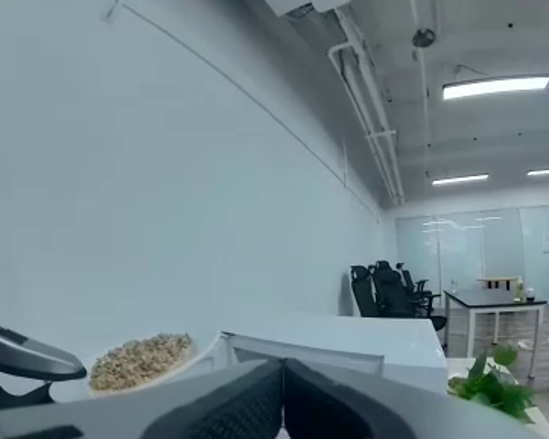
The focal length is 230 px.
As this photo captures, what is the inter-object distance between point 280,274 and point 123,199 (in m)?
0.916

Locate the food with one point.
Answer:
(145, 357)

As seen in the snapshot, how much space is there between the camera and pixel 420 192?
203.51 inches

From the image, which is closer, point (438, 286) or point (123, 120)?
point (123, 120)

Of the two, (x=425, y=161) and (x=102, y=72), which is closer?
(x=102, y=72)

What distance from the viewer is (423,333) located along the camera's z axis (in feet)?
1.254

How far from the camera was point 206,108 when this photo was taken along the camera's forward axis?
39.26 inches

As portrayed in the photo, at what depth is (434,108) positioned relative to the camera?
327.3 centimetres

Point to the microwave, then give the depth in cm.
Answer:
(329, 344), 37.1 cm

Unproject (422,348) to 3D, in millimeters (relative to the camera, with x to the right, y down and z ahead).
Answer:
(247, 210, 303)

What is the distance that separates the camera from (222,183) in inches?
40.70

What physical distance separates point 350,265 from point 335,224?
2.157 feet

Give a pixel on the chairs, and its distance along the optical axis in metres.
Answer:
(391, 292), 2.561 metres

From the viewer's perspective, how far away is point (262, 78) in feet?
4.830

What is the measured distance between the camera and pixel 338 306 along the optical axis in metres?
2.068

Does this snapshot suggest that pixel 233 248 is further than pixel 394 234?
No

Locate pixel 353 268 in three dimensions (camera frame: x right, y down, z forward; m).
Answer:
(0.821, 0.495, 2.257)

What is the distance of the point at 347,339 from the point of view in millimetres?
388

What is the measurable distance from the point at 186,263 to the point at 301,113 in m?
1.662

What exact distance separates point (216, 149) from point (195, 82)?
0.324 m

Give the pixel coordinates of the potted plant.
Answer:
(495,383)
